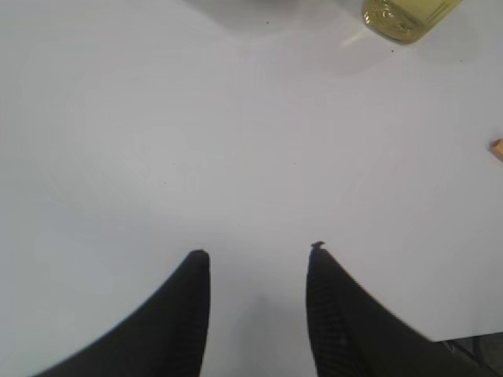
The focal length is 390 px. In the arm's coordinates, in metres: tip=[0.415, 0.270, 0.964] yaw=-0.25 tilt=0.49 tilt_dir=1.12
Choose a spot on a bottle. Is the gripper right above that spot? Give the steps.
Bottle: pixel (404, 20)
Where the gripper would land: (229, 241)
Gap right in the picture ≈ 0.145 m
Gap up in the picture ≈ 0.190 m
Picture right, in the arm's axes = (cos(yaw), sin(yaw)) = (cos(-0.25), sin(-0.25)) = (0.969, -0.247)
Picture up, in the arm's axes = (-sin(yaw), cos(yaw)) = (0.247, 0.969)
Move = gap right × picture right + gap up × picture up = 0.145 × (0.969, -0.247) + 0.190 × (0.247, 0.969) = (0.187, 0.148) m
Goal = tip + move = (0.415, 0.270) + (0.187, 0.148) = (0.602, 0.418) m
Distance to move = √(0.187² + 0.148²) = 0.238 m
Lined up (within 0.02 m)? 0.238 ≥ 0.02, so no
